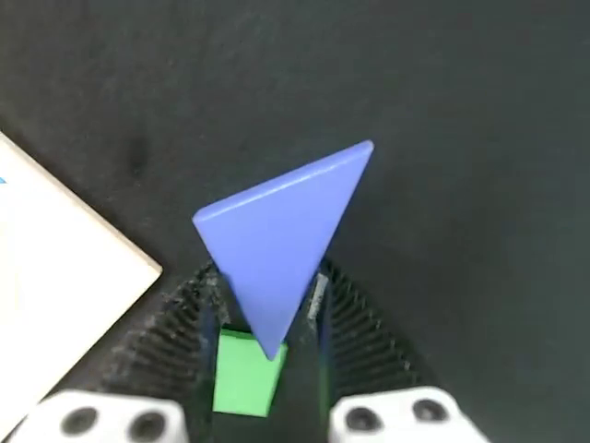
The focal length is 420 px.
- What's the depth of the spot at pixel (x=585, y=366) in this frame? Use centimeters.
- About 26.9 cm
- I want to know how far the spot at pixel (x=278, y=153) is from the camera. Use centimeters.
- About 19.1 cm
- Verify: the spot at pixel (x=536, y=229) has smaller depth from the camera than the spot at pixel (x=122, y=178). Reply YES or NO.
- NO
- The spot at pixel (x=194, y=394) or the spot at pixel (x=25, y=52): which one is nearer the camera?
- The spot at pixel (x=194, y=394)
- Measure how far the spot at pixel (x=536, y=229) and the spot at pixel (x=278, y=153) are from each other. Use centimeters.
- About 15.6 cm
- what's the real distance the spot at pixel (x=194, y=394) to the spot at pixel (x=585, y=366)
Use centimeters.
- About 28.8 cm
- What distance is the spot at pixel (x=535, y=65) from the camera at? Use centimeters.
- About 22.1 cm
